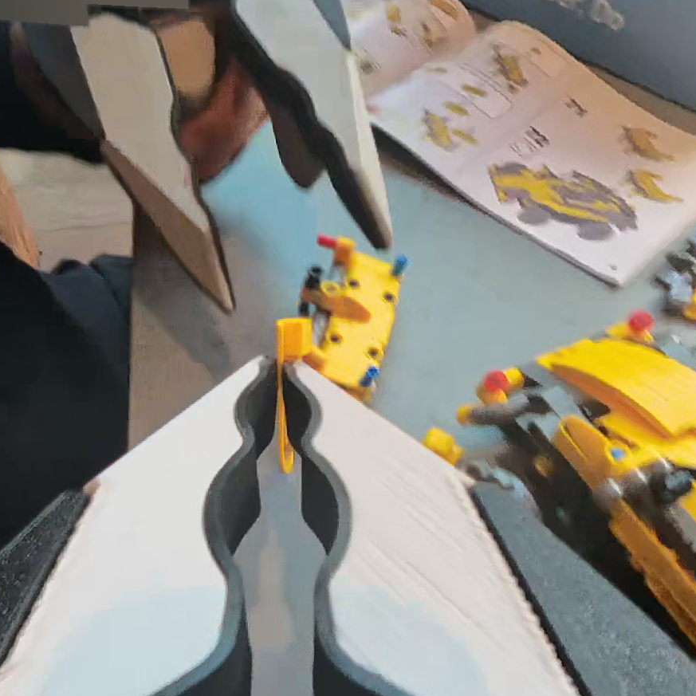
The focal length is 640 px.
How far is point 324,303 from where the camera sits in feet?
0.848

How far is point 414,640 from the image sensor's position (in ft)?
0.231

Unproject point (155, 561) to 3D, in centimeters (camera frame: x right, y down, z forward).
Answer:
(-2.5, 2.8, 7.8)

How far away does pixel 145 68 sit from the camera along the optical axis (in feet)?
0.686

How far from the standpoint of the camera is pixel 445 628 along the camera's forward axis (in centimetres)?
7.3

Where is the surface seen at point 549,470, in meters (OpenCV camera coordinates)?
(0.065, 0.042, 0.214)

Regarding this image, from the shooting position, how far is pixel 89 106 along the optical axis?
0.663 feet

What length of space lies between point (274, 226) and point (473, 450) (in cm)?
15.2

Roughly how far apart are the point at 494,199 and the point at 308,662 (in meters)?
0.242

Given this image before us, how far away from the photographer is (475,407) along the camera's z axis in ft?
0.750

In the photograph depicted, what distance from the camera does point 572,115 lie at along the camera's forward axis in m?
0.384

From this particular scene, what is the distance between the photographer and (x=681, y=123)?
394 millimetres

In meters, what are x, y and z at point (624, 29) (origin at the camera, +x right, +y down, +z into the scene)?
(0.151, -0.172, 0.402)

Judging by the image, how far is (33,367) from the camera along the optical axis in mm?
265
